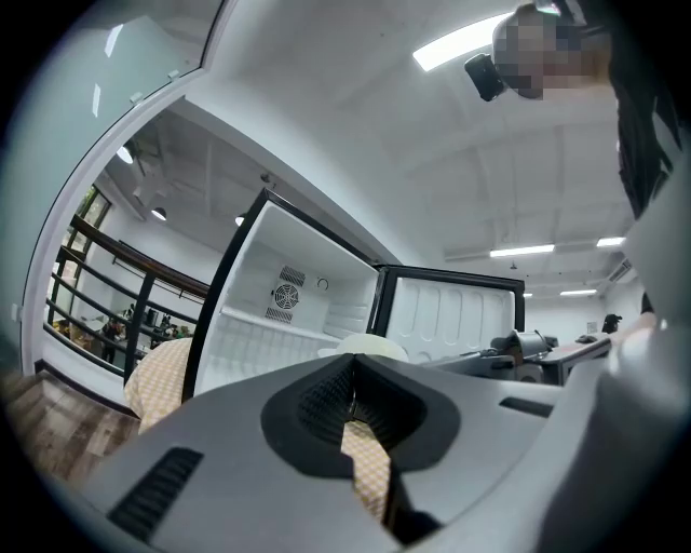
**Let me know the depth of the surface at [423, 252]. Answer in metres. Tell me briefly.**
Looks like 3.18 m.

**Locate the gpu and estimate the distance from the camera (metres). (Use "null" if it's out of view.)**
null

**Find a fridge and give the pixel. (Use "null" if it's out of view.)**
[274, 314]

